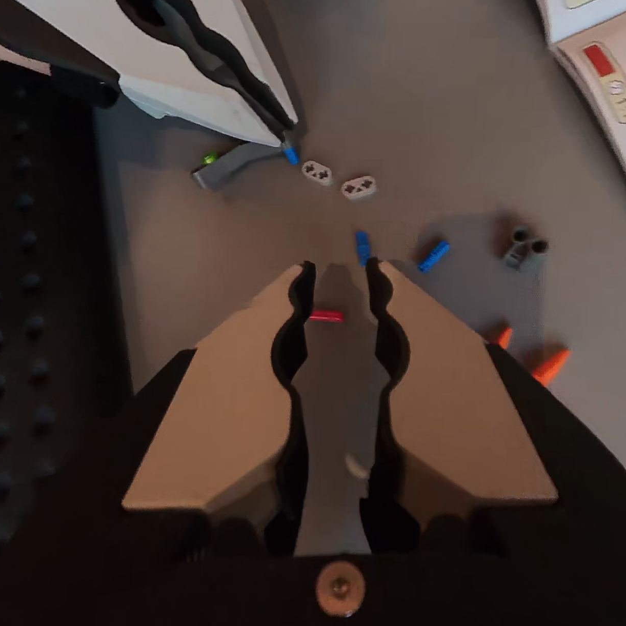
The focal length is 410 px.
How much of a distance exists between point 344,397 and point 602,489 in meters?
0.11

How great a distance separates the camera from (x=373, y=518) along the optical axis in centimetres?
16.0

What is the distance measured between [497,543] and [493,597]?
1.1cm

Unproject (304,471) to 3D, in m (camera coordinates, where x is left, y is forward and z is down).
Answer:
(0.003, 0.168, 0.063)

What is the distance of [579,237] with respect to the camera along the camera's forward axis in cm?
15.3

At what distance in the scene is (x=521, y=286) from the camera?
0.16m

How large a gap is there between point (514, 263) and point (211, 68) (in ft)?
0.56

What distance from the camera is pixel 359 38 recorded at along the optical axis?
0.20 m

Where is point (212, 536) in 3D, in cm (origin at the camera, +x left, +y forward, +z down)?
(1.5, 6.7, 3.5)

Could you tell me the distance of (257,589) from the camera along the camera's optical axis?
0.170ft

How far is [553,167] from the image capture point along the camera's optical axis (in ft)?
0.53

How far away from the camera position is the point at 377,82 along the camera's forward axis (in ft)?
0.63

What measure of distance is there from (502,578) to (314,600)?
0.02 meters

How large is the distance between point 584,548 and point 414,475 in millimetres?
25

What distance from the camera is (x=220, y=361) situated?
0.308 ft

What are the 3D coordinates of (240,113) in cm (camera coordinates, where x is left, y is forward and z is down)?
(2.9, 17.1, -8.2)

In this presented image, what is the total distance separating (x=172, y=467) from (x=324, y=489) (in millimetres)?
110

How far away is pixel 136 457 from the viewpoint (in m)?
0.07
